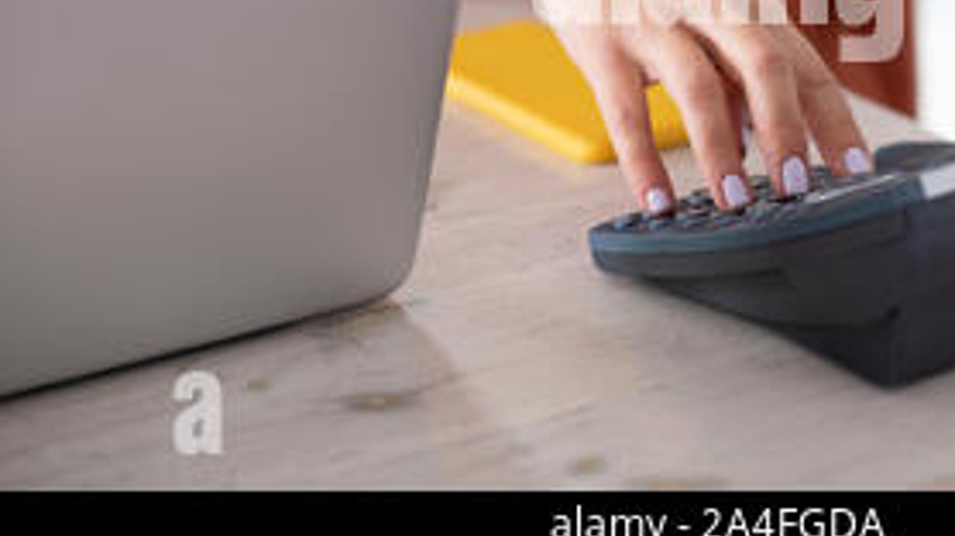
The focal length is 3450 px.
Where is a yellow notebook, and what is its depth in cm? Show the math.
Pixel: (544, 91)
Endpoints: (455, 53), (675, 146)
Size in pixels = sqrt((675 - 455)**2 + (146 - 53)**2) = 239 px
Actual size ~ 13.0 cm
Depth = focal length * actual size / size in pixels = 3450 * 13.0 / 239 = 187.7 cm
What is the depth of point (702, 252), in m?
1.585
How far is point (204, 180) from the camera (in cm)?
153.0
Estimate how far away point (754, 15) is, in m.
1.685
